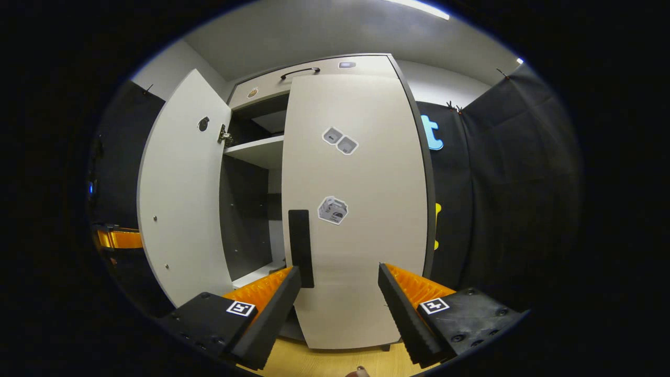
Operator: From the camera's point of view, is the shelf at <256, 152> more than 200 mm away? Reply YES or NO.
Robot: YES
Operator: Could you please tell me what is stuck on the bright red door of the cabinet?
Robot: The cabinet door is actually off-white rather than red, and it has some grey stickers on it.
Operator: Depth to the shoe cabinet at <314, 68>, please.
Robot: approx. 340 mm
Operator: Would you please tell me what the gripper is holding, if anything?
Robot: It doesn't appear to be holding anything.
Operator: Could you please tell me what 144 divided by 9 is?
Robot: It is 16.
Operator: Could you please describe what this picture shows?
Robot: A wide-angle view shows an open gripper with black and orange fingers in front of a pale cabinet with its left door open, with dark curtains on either side.
Operator: How far is the spot at <232, 135> from where the picture was taken?
Robot: approx. 426 mm
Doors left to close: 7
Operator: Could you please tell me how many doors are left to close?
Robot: 7 doors
